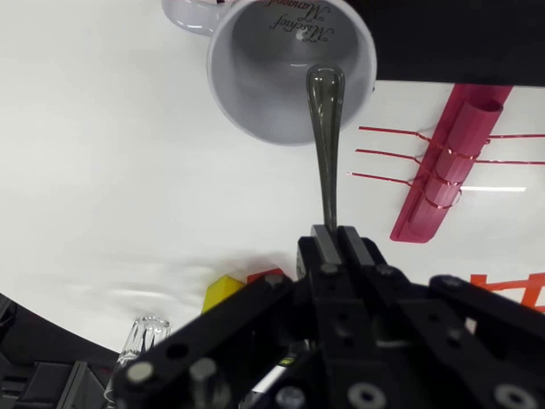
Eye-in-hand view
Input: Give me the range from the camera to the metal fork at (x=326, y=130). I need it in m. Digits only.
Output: 0.18
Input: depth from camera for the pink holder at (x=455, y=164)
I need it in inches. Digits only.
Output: 13
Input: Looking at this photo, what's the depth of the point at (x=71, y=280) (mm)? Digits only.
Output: 552
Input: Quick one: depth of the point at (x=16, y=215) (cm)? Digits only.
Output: 46
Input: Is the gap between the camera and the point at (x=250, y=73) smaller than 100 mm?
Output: no
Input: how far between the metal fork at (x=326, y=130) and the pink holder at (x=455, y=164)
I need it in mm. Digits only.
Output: 197
